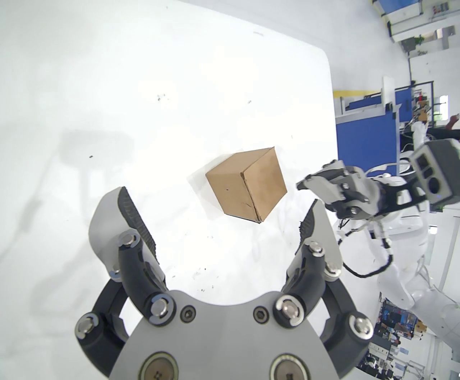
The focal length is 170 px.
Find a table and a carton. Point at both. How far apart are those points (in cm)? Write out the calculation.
Table: pixel (107, 90), depth ~ 18.6 cm
Carton: pixel (247, 186), depth ~ 22.3 cm
Offset in the image plane ~ 19.5 cm
Depth offset = 22.3 - 18.6 = 3.7 cm
Straight-line distance = sqrt(offset in the image plane**2 + depth offset**2) = sqrt(19.5**2 + 3.7**2) = 19.8 cm
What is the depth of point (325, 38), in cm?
204.5
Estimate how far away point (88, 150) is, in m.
0.180
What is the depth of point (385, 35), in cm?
397.9
